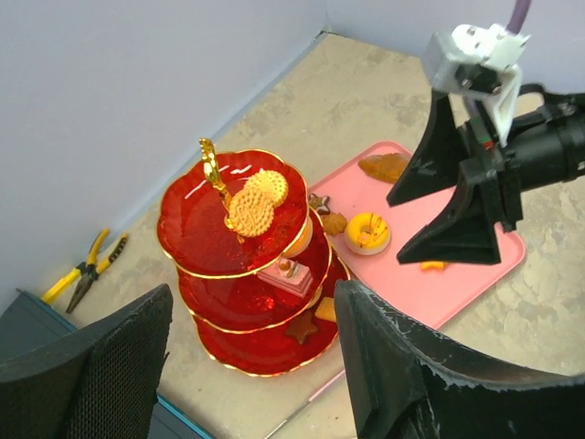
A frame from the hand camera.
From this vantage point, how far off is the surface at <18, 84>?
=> From where the picture was taken, the surface at <18, 84> is about 523 millimetres away.
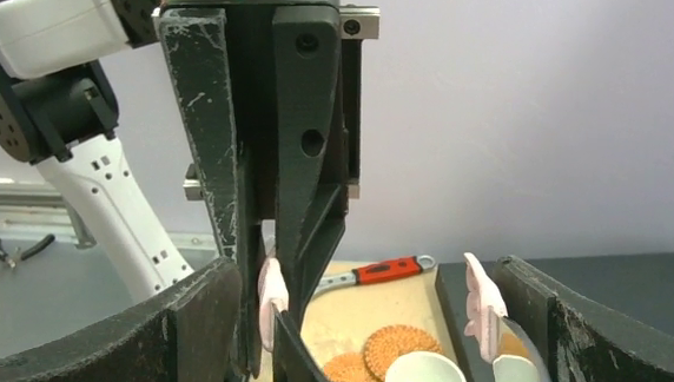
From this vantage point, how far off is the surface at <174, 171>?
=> From where the picture was taken, the surface at <174, 171> is about 822 millimetres away.
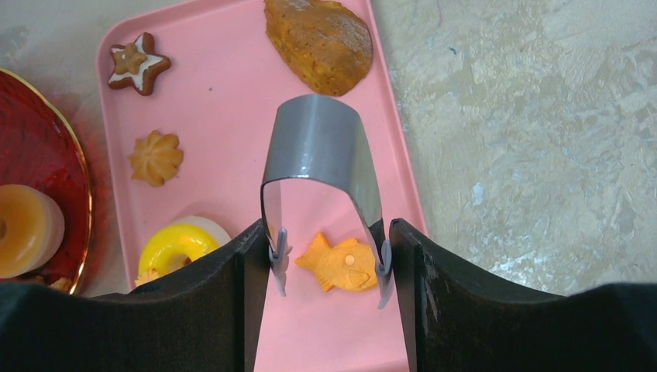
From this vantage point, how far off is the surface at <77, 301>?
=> From where the picture was taken, the surface at <77, 301> is about 40 millimetres away.
